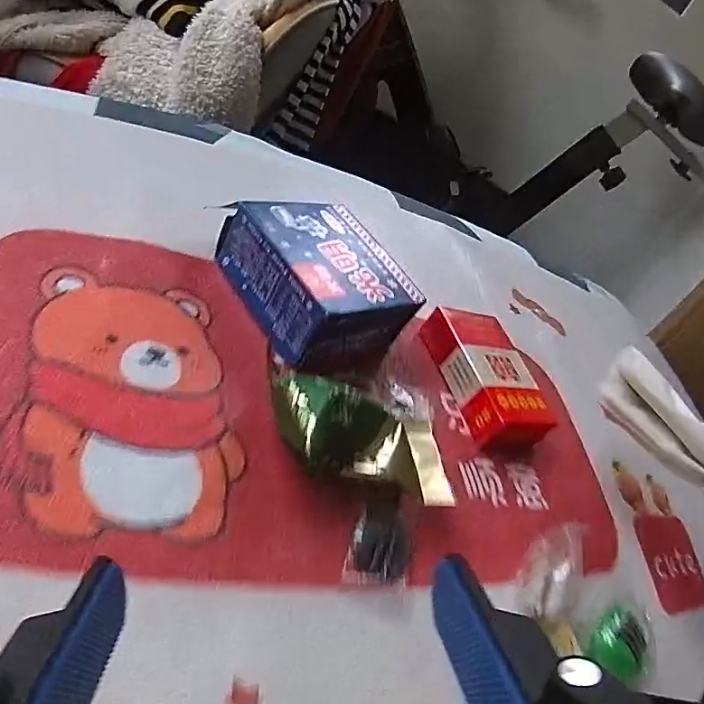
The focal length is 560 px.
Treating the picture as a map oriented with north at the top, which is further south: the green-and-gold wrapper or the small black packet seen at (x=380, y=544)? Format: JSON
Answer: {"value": "the small black packet"}
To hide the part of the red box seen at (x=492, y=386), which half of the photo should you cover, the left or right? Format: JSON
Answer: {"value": "right"}
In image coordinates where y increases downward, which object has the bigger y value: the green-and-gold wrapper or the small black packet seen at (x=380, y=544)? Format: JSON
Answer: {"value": "the small black packet"}
